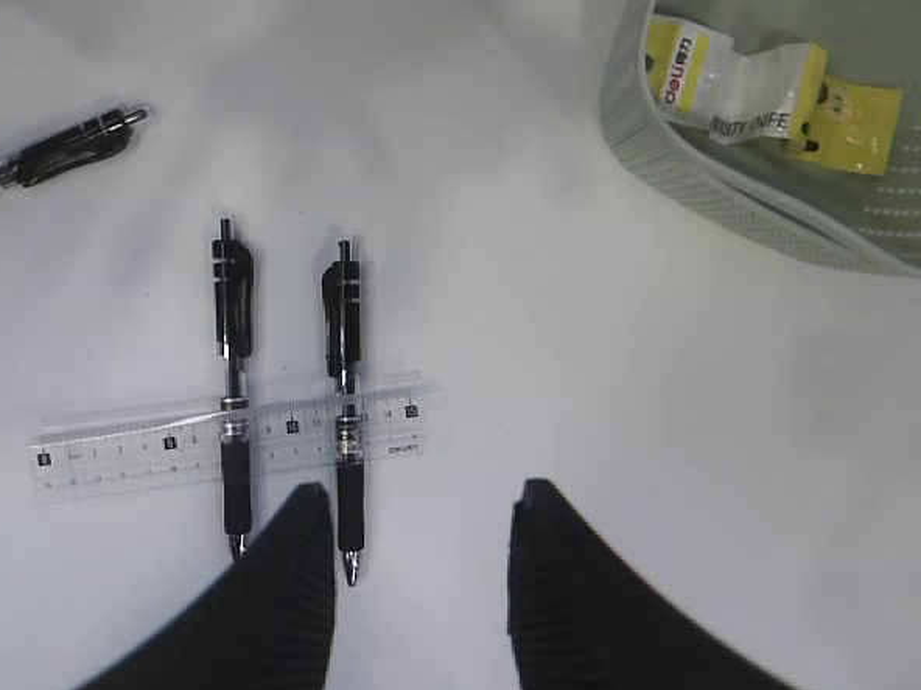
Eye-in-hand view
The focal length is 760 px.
Q: Is the basket at (702, 173) on the left or right of the gripper as seen in the photo?
A: Right
Q: Relative to the gripper, how far over to the left or right is the ruler at (229, 439)?
A: 7.6 centimeters left
Q: Depth reading at the ruler at (229, 439)?
A: Approximately 31.9 centimeters
Q: Tool tip moves 10 centimeters along its heading. Still short of the basket at (702, 173) afterwards? Return a boolean.
A: True
